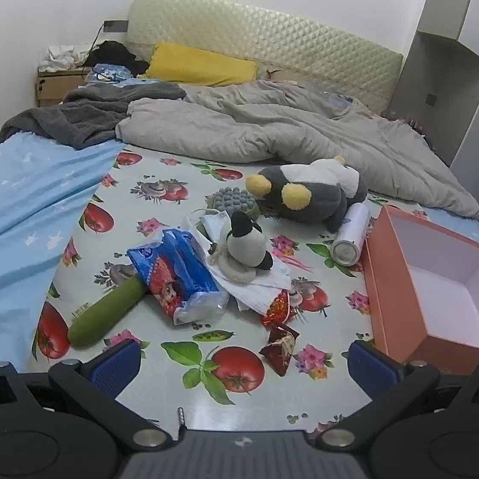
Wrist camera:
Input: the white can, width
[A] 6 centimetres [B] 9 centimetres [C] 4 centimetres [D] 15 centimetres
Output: A
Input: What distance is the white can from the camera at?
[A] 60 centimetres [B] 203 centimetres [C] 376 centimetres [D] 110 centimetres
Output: A
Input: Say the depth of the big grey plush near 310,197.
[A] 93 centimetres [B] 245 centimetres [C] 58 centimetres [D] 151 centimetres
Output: C
